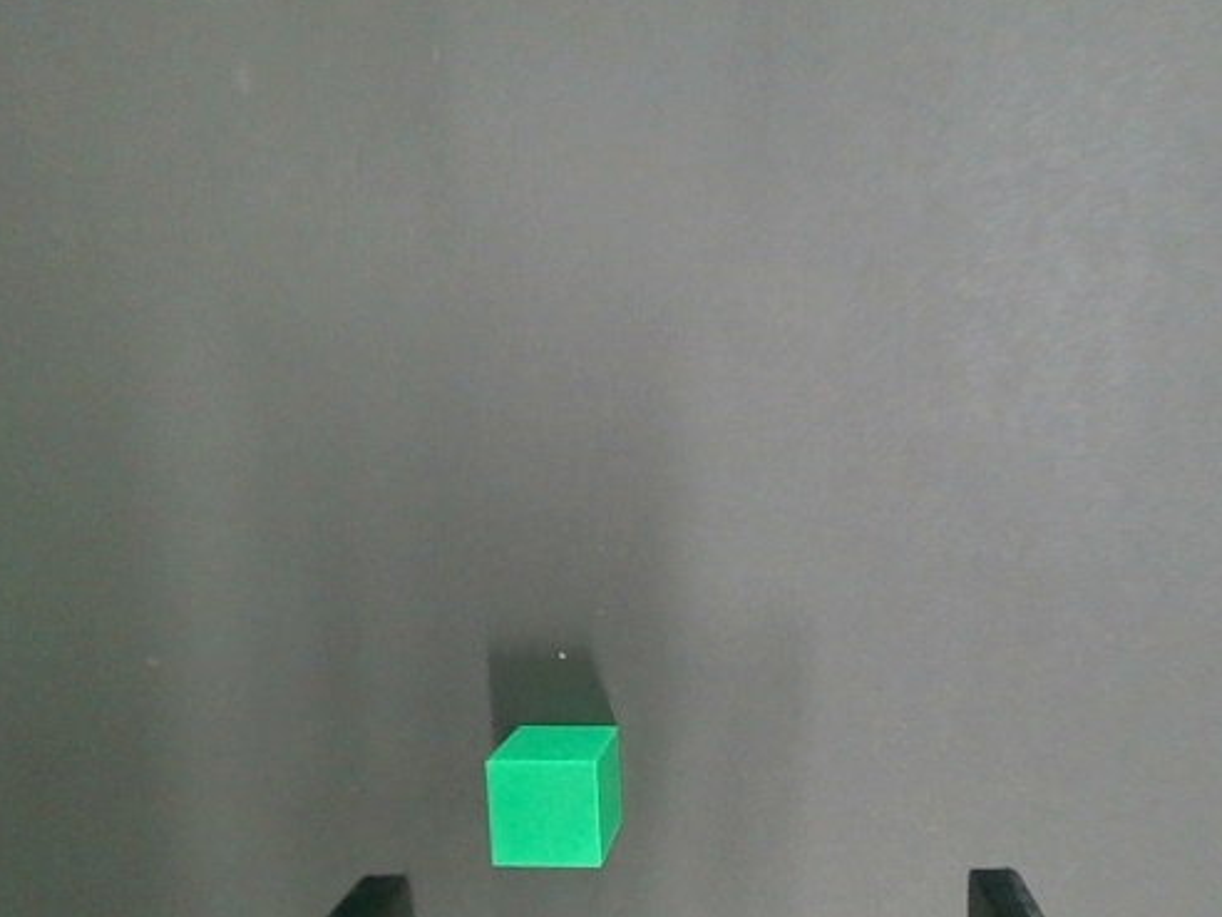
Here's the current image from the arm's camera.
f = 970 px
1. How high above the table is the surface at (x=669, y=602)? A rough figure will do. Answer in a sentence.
Relative to the table, the height of the surface at (x=669, y=602) is 0 centimetres.
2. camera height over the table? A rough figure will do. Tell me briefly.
The camera is 32 centimetres above the table.
